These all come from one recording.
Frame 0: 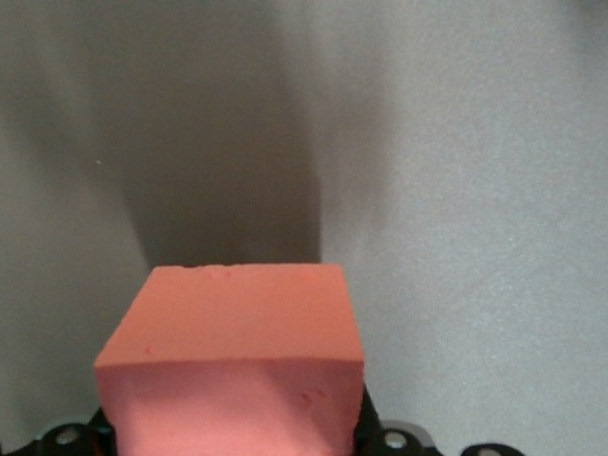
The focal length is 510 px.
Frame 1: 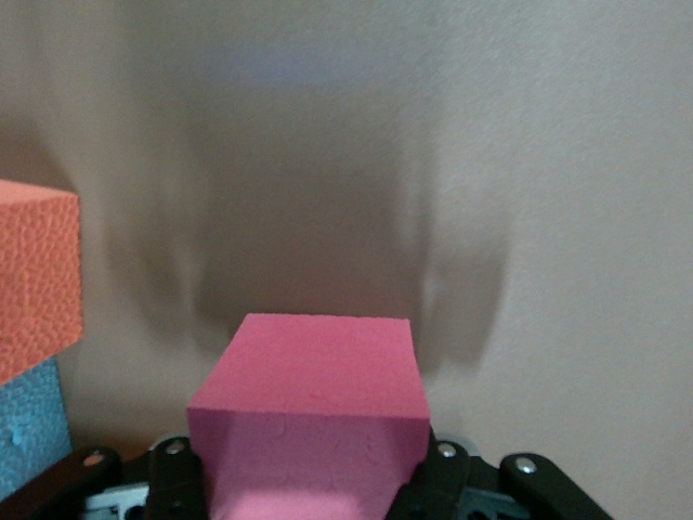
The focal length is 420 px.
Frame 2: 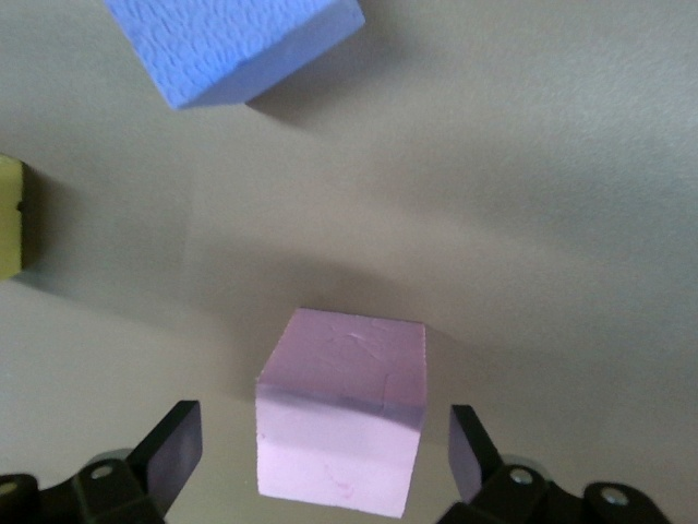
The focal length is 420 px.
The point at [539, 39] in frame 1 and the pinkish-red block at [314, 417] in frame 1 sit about 5 inches from each other.
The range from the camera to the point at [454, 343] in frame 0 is 8 inches.
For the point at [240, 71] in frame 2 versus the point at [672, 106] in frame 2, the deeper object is the point at [672, 106] in frame 2.
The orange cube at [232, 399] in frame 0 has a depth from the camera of 4 inches.
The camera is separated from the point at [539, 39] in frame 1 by 5 inches.
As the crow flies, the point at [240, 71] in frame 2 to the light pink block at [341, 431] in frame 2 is 5 inches.
